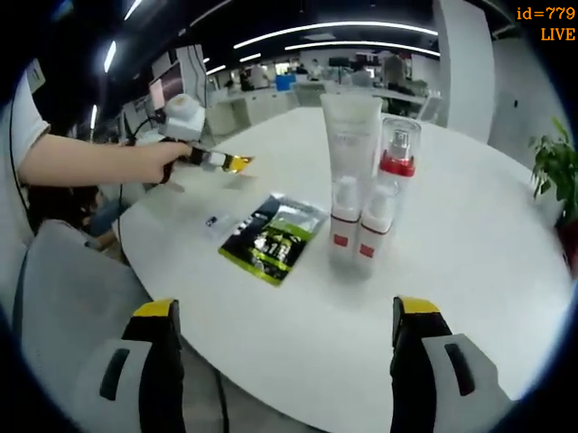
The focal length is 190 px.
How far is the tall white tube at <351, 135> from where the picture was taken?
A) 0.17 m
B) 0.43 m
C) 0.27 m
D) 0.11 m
A)
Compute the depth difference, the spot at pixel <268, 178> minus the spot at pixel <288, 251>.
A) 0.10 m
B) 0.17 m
B)
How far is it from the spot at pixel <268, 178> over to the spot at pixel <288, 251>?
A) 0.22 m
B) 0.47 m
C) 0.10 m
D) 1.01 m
A)
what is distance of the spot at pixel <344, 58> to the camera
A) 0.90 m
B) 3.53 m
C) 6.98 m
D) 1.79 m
B)
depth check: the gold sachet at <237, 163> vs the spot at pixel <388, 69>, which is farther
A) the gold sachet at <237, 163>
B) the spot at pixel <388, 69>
B)
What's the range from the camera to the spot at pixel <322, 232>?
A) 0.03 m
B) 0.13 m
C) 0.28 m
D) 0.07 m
C)
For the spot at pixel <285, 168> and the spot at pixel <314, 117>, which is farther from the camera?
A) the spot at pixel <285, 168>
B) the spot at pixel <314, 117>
B)
